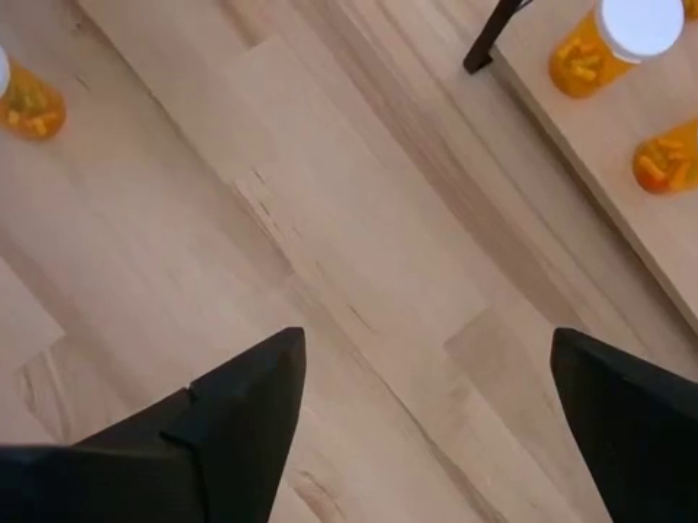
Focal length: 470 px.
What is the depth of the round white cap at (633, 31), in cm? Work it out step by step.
Physical size ~ 4.4 cm
Endpoints: (599, 31), (681, 31)
Size in the image = 681 - 599 = 82 px
Depth = focal length * physical size / size in the image = 470 * 4.4 / 82 = 25.2 cm
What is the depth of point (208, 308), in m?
0.311
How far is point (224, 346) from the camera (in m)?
0.312
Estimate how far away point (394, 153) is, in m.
0.332
